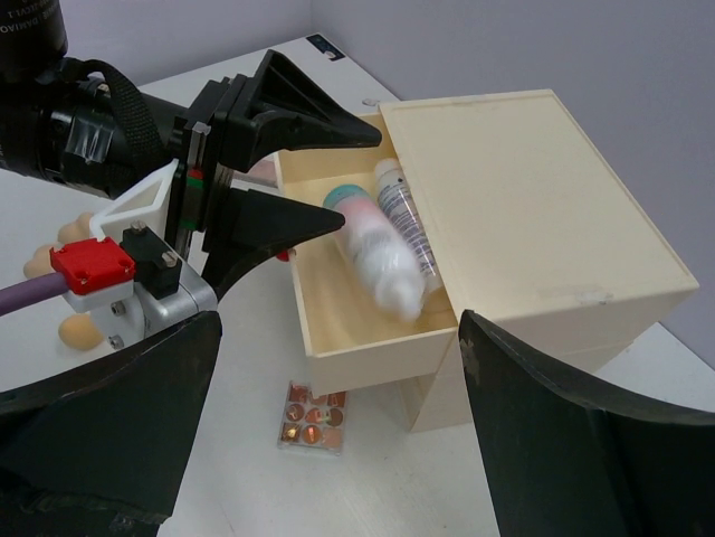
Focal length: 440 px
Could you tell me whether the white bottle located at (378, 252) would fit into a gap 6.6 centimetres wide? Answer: Yes
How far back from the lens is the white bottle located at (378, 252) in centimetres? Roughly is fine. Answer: 32 centimetres
